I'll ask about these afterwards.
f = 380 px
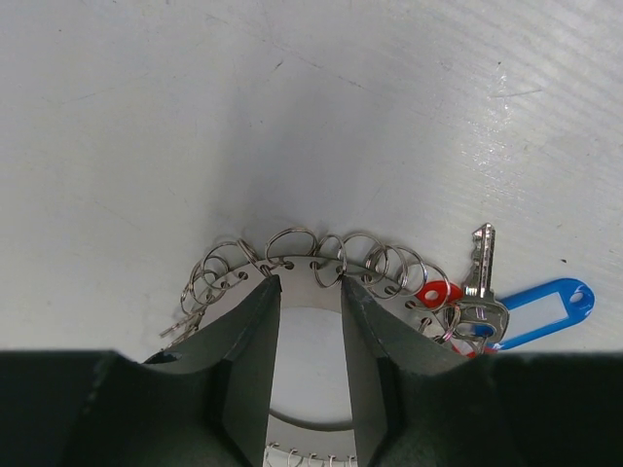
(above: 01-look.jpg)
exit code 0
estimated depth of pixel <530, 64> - 0.12 m
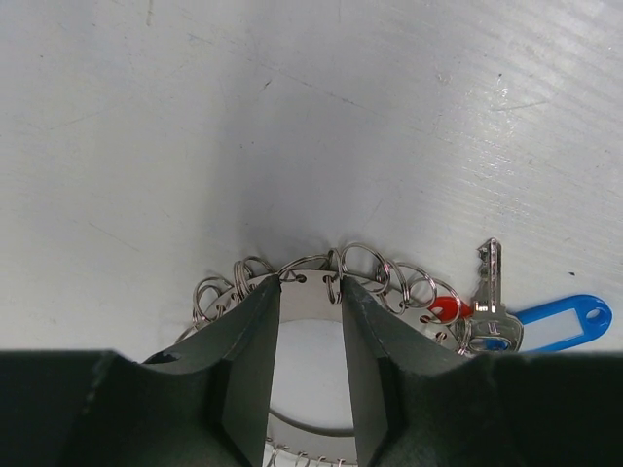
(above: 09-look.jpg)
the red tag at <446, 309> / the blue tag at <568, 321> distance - 0.05 m
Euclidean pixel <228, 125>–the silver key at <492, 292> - 0.12 m
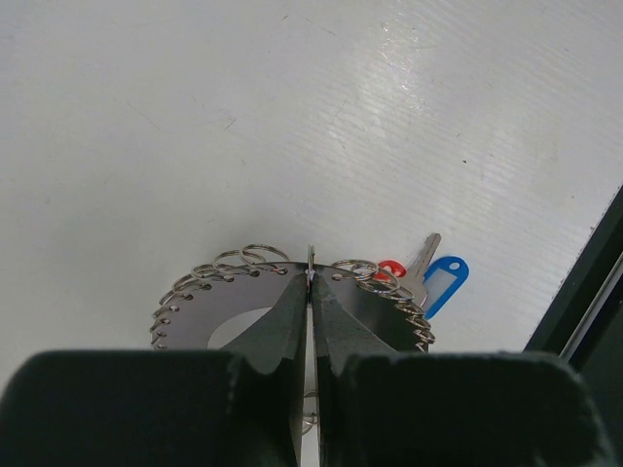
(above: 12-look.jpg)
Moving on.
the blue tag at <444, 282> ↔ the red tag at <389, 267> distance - 0.04 m
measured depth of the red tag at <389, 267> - 0.23 m
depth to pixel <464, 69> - 0.22 m
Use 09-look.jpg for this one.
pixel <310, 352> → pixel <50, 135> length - 0.14 m
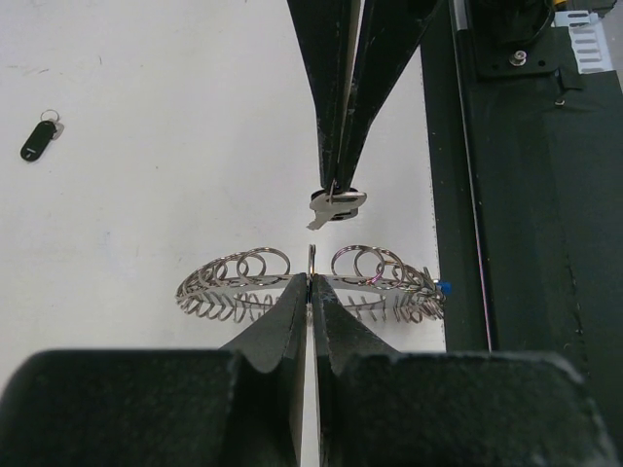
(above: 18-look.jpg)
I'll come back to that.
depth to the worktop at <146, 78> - 0.40 m
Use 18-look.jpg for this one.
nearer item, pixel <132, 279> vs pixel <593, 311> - Pixel <593, 311>
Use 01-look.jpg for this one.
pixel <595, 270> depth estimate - 0.15 m
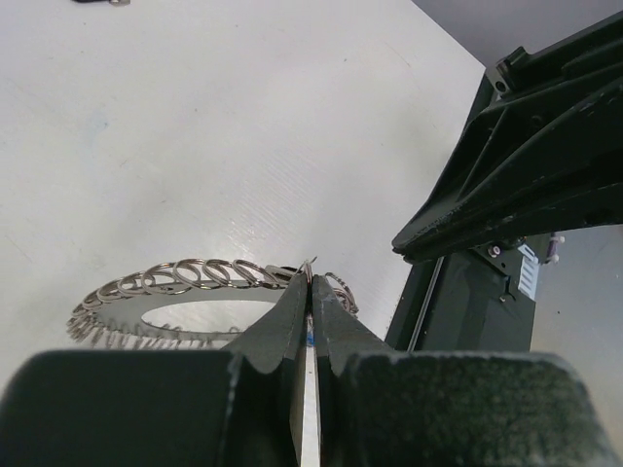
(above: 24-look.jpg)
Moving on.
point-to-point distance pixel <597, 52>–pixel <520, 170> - 0.05 m
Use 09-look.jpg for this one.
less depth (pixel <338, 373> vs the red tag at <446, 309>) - The red tag at <446, 309>
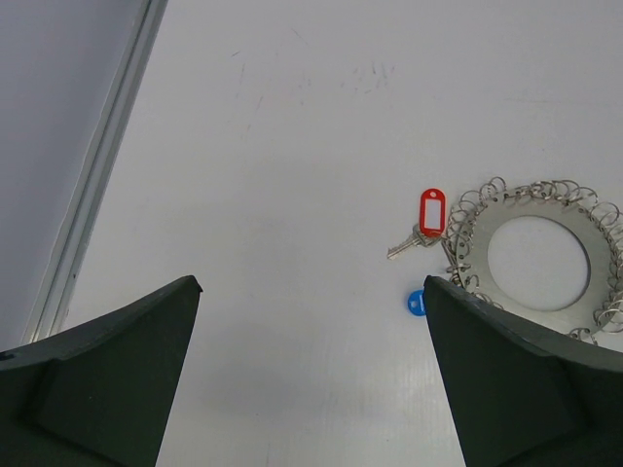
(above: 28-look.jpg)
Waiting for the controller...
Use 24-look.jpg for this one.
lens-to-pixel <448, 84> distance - 0.54 m
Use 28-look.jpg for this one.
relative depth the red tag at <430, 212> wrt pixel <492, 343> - 0.25 m
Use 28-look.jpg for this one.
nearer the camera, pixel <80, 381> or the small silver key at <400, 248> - Pixel <80, 381>
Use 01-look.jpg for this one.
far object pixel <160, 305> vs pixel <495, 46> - Pixel <160, 305>
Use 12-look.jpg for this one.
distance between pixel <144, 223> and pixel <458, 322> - 0.20 m
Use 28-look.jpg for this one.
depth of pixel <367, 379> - 0.31 m
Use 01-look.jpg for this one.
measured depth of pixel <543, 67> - 0.12 m
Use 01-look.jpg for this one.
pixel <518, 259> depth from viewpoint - 0.15 m
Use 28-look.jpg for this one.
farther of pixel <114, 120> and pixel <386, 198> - Pixel <114, 120>
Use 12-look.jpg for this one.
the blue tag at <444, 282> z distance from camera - 0.23 m
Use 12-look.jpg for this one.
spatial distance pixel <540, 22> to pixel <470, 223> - 0.12 m
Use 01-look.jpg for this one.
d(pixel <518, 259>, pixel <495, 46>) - 0.08 m
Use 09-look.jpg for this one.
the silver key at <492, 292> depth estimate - 0.15 m
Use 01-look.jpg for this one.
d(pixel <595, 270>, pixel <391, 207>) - 0.08 m
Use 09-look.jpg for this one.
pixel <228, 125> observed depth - 0.13 m
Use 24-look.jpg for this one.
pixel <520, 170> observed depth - 0.15 m
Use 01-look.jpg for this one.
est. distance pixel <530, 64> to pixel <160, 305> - 0.18 m
